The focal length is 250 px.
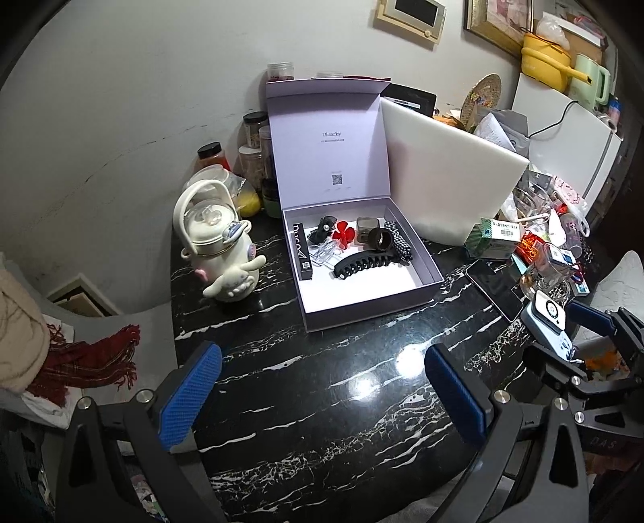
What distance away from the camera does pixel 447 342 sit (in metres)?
0.352

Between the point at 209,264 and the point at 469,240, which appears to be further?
the point at 469,240

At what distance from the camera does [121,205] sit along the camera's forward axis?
489mm

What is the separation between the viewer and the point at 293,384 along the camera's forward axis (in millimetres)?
318

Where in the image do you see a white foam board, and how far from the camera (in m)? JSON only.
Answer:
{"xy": [447, 177], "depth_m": 0.381}

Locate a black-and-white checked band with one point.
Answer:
(399, 242)

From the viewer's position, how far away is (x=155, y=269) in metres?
0.681

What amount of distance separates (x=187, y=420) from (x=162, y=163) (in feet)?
2.042

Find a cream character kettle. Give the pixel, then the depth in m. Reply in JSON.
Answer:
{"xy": [219, 250], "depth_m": 0.301}

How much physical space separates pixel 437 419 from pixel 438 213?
372mm

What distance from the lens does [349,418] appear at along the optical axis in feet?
0.946

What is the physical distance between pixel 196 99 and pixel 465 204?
0.619m

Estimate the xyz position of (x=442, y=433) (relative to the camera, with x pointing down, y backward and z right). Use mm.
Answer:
(228, -264, 173)

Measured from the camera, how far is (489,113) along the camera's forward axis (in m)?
0.465

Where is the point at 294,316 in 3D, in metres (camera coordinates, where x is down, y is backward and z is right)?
(0.070, -0.385, -0.043)

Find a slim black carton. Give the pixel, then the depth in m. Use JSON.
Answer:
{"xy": [303, 252], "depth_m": 0.428}

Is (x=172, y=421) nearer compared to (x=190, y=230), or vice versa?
(x=172, y=421)

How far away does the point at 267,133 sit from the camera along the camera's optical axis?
0.400 meters

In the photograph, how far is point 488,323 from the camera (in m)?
0.368

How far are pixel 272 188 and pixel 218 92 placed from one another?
28.6 centimetres

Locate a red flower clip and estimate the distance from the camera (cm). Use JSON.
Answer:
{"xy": [345, 234], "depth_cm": 45.6}

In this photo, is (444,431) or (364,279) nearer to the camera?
(444,431)

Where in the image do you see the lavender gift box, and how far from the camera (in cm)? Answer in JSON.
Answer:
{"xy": [364, 282], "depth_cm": 42.1}
